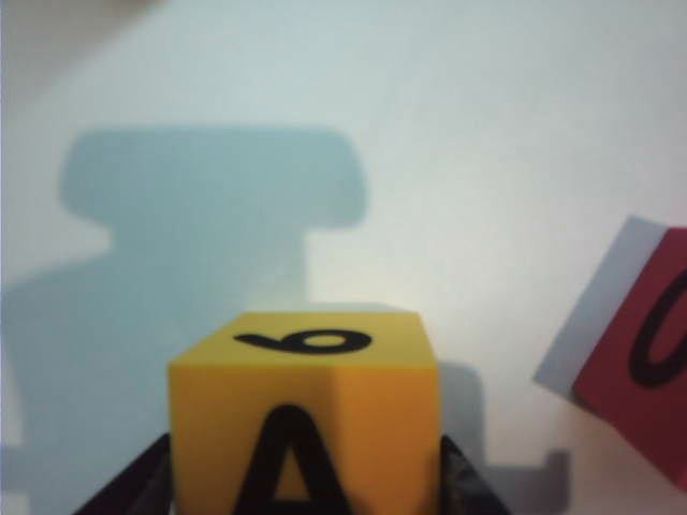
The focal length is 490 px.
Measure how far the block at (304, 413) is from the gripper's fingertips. The block at (304, 413) is 0.5 in away.
